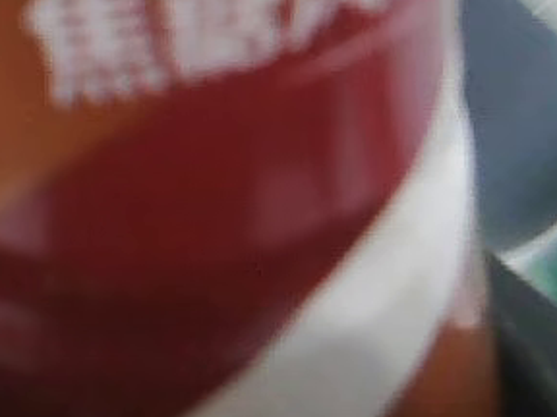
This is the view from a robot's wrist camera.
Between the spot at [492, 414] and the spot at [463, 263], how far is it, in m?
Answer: 0.020 m
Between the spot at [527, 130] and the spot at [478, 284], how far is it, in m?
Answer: 0.107 m
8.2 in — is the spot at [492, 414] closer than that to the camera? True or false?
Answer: True
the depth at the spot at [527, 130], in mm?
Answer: 200 mm
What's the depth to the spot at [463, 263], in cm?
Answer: 10.6 cm
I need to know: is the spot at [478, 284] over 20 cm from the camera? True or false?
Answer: False
